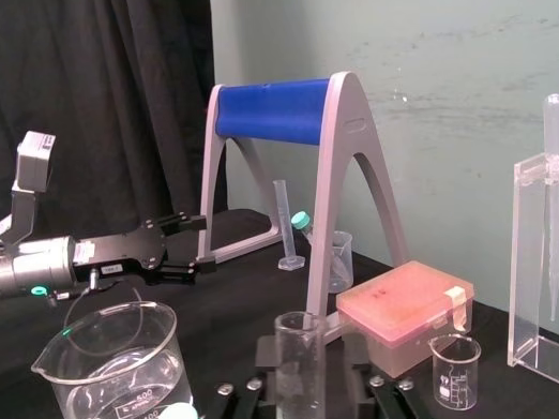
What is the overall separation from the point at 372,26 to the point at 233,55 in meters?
0.626

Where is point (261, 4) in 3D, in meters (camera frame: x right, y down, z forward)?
(-0.048, -0.560, 1.139)

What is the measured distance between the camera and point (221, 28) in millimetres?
1367

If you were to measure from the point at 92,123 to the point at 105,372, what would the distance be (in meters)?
0.979

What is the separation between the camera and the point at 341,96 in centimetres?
40.0

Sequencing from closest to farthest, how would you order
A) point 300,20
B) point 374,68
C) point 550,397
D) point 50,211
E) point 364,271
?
point 550,397, point 364,271, point 374,68, point 300,20, point 50,211

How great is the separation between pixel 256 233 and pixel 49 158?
0.453 meters

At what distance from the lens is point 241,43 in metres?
1.288

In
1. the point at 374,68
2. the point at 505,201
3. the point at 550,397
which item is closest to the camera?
the point at 550,397

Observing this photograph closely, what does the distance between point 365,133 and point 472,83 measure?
1.237 ft

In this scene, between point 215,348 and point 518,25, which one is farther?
point 518,25

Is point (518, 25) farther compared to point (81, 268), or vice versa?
point (518, 25)

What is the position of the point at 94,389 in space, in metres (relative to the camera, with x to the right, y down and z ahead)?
(-0.119, 0.116, 0.274)

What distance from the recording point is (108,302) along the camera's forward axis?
617 millimetres

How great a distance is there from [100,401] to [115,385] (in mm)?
14

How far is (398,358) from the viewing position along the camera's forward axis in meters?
0.386

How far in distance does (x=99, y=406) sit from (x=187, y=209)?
0.774m

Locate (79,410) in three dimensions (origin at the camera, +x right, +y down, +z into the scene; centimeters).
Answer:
(-13.1, 13.2, 27.8)

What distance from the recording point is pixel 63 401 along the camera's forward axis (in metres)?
0.283

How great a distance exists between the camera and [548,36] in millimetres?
575

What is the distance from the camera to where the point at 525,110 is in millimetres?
630

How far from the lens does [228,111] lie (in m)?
0.606

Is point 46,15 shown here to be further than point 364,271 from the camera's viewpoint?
Yes
